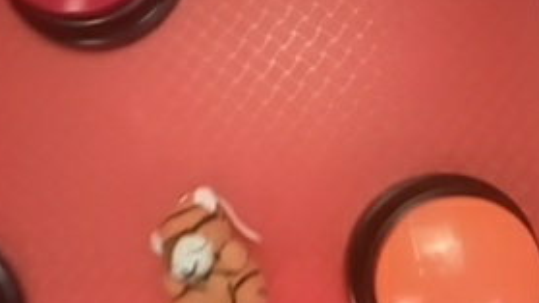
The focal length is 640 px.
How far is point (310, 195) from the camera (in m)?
0.292
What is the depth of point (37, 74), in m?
0.292
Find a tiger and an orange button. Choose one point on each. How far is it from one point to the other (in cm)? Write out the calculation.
Tiger: pixel (215, 280), depth ~ 26.7 cm
Orange button: pixel (458, 267), depth ~ 25.9 cm
Difference across the image ~ 10.0 cm
Depth difference = 26.7 - 25.9 = 0.8 cm
Distance = sqrt(difference across the image**2 + depth difference**2) = sqrt(10.0**2 + 0.8**2) = 10.0 cm
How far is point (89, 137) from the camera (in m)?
0.292
